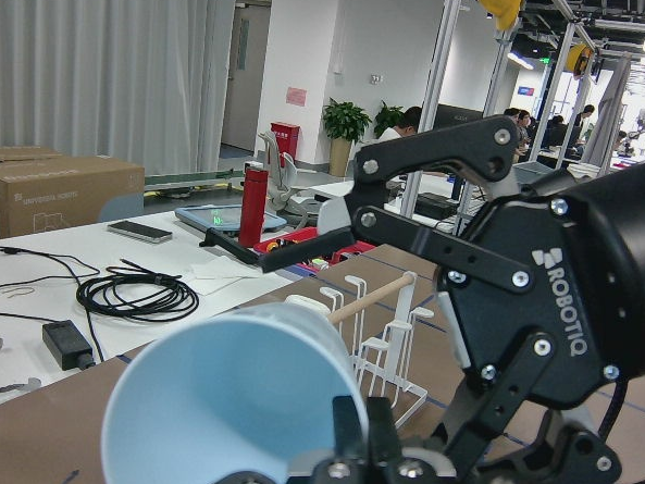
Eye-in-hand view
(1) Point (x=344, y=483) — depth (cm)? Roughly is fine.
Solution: 11 centimeters.
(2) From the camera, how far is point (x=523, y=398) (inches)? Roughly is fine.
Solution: 7 inches.
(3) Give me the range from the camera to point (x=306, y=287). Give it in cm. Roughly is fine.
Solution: 105 centimeters.
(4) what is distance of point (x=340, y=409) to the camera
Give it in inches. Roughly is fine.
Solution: 6 inches.
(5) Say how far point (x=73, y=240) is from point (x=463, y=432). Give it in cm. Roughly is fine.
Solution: 128 centimeters.
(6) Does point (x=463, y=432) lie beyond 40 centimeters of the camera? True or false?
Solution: False.
